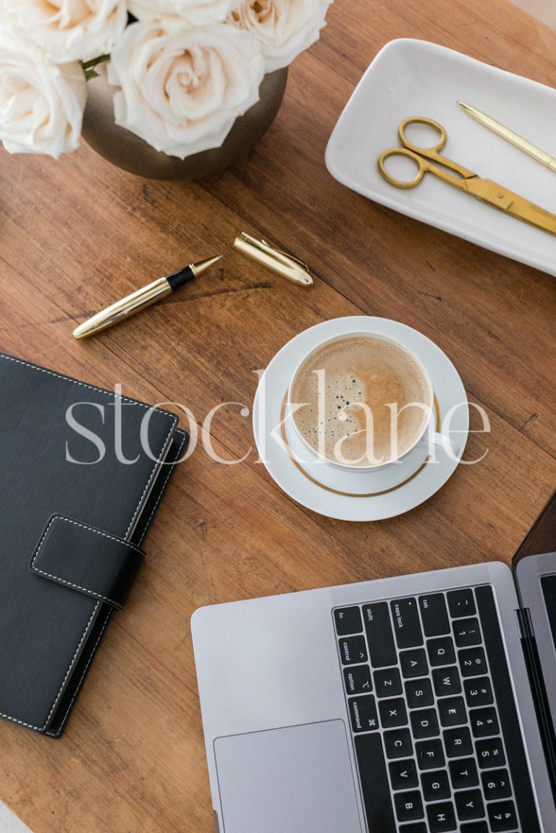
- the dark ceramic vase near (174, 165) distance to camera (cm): 69.0
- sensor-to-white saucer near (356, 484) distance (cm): 71.0
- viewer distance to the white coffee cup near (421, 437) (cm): 67.3
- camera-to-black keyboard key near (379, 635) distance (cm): 69.0
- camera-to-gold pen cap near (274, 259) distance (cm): 74.1
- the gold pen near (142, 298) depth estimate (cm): 73.8
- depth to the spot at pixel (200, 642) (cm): 70.2
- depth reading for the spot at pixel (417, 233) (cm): 75.2
